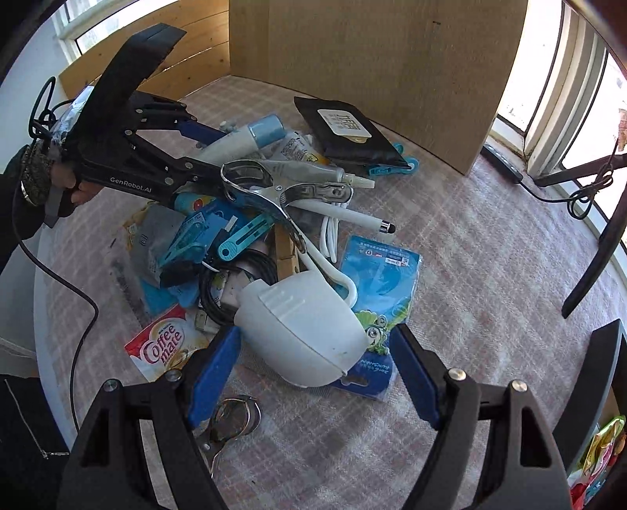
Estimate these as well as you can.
(1) Depth to pixel [441, 139], please. Give it in centimetres.
Solution: 20.9 centimeters or so.
(2) Depth estimate for pixel [229, 360], please. Give it in centimetres.
Solution: I'd estimate 9.7 centimeters.
(3) i need the depth for pixel [415, 255]
Give it in centimetres.
Solution: Its depth is about 16.9 centimeters.
